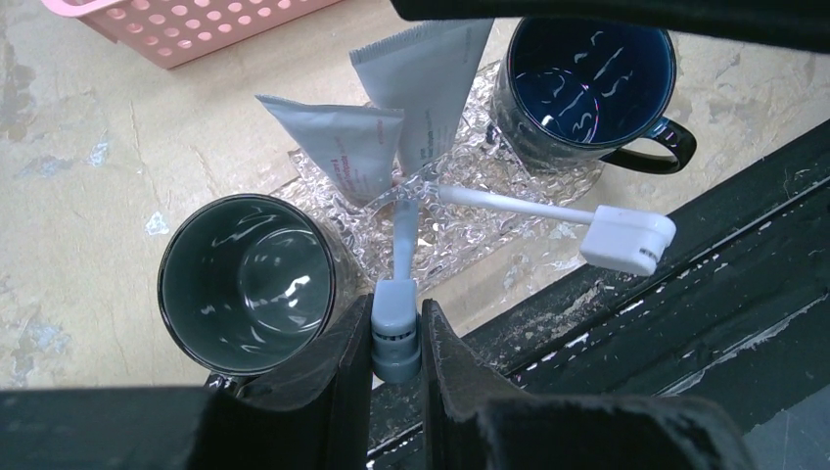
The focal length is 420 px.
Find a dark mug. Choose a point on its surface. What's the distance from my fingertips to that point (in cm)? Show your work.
Where the fingertips would meet: at (399, 307), depth ~ 14.8 cm
Dark mug: at (583, 90), depth ~ 29.4 cm
Forward = object depth - fingertip depth = 29.4 - 14.8 = 14.6 cm
Right of the fingertips ~ 12.2 cm
Down from the fingertips ~ -12.7 cm
Straight-line distance = sqrt(forward**2 + right**2 + down**2) = sqrt(14.6**2 + 12.2**2 + (-12.7)**2) = 22.9 cm
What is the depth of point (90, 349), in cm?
29.7
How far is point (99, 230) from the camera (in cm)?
30.4
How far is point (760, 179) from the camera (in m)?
0.307
